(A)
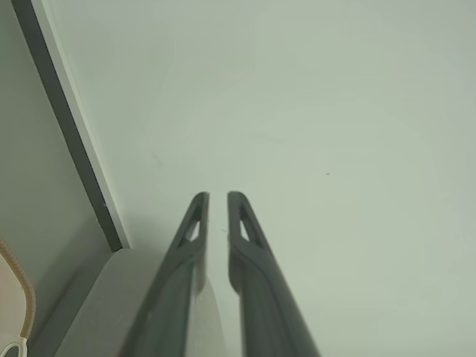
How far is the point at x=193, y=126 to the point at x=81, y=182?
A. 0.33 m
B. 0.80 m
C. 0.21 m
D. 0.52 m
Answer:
A
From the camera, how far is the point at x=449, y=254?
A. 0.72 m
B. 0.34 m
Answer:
A
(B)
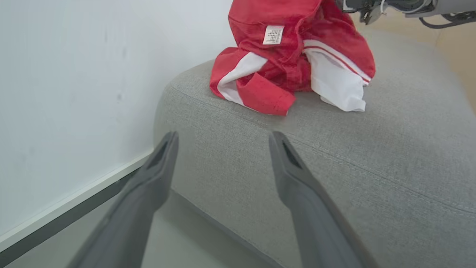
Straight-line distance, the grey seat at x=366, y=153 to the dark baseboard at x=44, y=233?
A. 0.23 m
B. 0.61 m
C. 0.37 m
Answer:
B
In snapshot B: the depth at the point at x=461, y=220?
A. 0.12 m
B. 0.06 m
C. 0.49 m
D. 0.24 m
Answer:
D
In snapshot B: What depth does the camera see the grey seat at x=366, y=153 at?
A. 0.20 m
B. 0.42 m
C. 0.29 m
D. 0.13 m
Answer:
C
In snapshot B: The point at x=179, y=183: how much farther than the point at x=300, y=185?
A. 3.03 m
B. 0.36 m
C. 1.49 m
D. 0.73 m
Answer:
B
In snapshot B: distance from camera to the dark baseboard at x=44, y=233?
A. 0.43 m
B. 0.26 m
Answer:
A
